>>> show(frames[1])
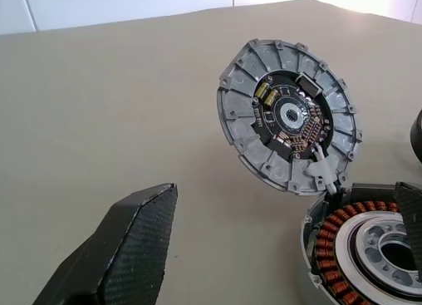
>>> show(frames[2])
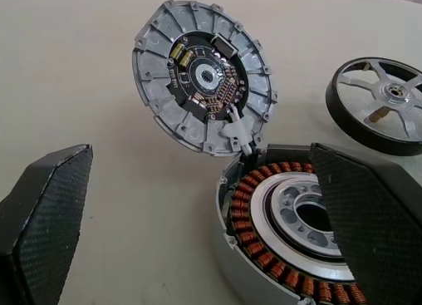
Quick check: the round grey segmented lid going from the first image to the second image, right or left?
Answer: left
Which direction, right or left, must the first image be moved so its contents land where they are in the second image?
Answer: left
